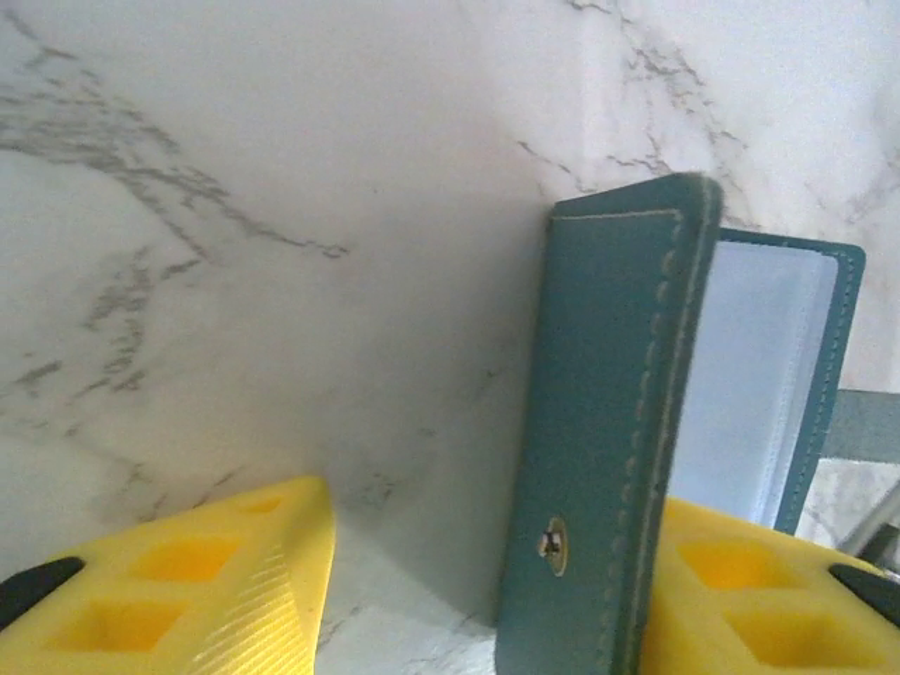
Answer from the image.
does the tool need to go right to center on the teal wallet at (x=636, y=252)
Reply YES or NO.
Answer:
YES
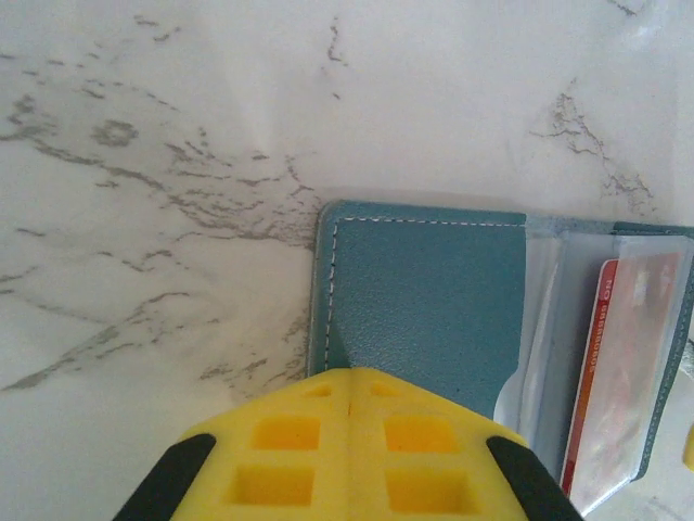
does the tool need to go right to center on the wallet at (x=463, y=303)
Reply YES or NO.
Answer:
YES
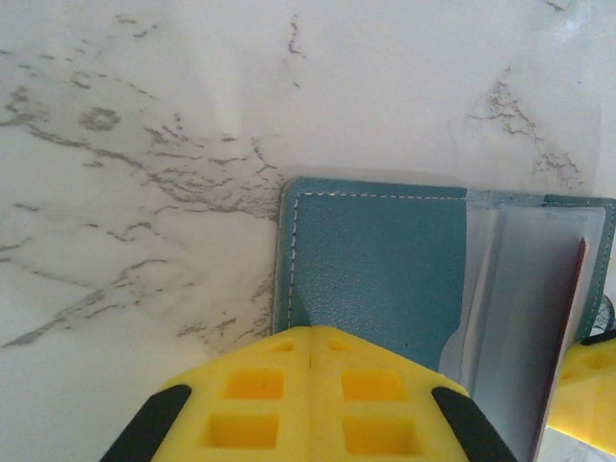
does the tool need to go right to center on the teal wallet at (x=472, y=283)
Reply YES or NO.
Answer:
YES
